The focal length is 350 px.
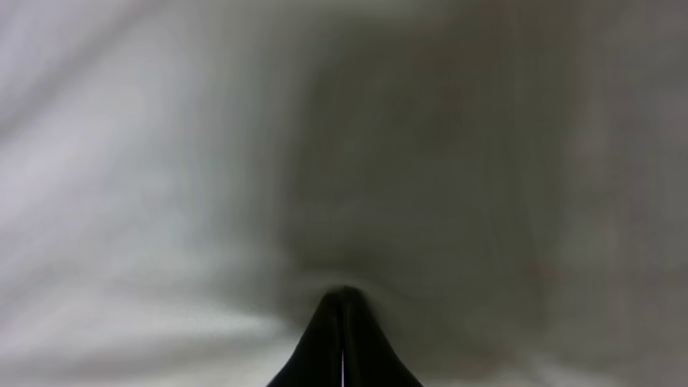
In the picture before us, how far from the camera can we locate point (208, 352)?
11.3 cm

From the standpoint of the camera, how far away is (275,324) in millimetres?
109

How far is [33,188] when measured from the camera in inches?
4.46

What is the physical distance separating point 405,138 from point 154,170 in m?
0.076

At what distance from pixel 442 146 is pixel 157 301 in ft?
0.332

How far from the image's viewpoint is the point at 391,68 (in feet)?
0.306

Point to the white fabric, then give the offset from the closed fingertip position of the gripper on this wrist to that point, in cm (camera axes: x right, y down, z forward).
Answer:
(161, 161), offset (-5.4, -4.4, 1.0)

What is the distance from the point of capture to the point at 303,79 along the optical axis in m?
0.096

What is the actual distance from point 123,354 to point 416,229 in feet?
0.352

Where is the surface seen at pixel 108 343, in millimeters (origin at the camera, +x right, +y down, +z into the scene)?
(-80, 52, 118)

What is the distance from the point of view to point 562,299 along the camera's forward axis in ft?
0.317

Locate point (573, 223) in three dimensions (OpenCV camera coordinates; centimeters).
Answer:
(6.3, 0.8, 9.3)

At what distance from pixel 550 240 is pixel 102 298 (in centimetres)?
14.1

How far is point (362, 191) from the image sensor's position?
0.325 ft

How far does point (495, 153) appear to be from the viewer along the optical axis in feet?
0.306
